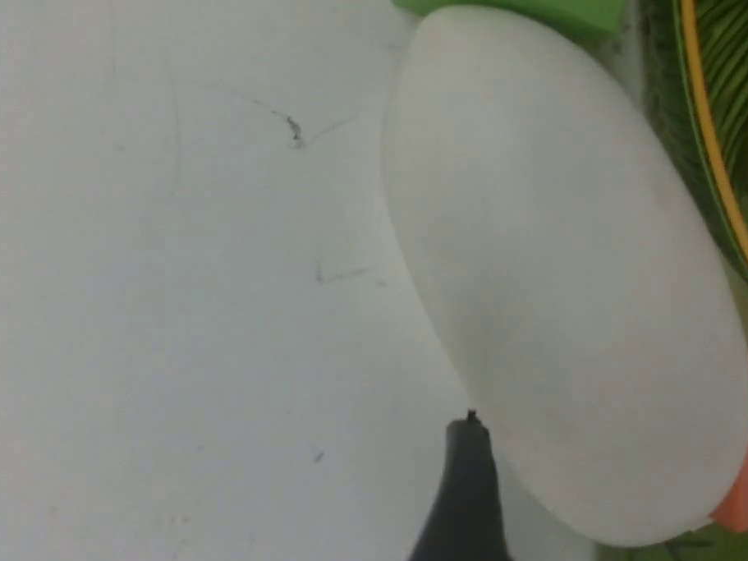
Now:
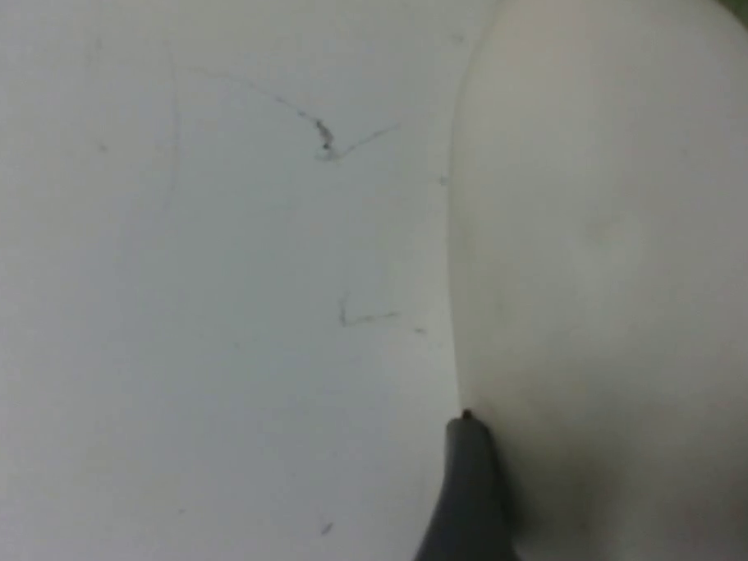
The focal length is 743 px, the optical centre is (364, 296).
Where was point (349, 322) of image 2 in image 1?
[324, 280]
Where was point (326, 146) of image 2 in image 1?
[295, 137]
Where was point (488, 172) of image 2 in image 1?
[426, 144]
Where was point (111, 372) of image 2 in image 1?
[138, 331]
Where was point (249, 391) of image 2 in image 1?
[249, 341]
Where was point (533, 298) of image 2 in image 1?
[469, 235]
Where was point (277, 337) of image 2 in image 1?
[268, 295]
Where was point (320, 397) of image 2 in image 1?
[306, 343]
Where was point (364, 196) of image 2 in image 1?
[329, 177]
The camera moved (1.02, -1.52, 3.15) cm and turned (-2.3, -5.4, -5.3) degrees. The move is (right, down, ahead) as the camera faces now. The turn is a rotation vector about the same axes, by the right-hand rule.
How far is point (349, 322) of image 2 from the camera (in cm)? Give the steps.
Match in image 1: (324, 280)
Lens distortion: small
With the camera's turn undone = (324, 280) rotated by (2.3, 5.4, 5.3) degrees = (397, 250)
Parallax in y = 250 - 322 = -72 px
Pixels from centre = 250 - 296 = -46 px
Depth = (focal length × move down - pixels from centre × move ahead) / parallax = (743 × (-1.52) - (-46) × 3.15) / (-72) = (-1129.36 - (-144.9)) / (-72) = -984.46 / (-72) = 13.7 cm
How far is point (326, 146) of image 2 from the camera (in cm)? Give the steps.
Match in image 1: (295, 137)
Lens distortion: small
With the camera's turn undone = (295, 137) rotated by (2.3, 5.4, 5.3) degrees = (381, 104)
Parallax in x = 381 - 326 = 55 px
Pixels from centre = 381 - 364 = 17 px
Depth = (focal length × move right - pixels from centre × move ahead) / parallax = (743 × 1.02 - 17 × 3.15) / 55 = (757.86 - 53.55) / 55 = 704.31 / 55 = 12.8 cm
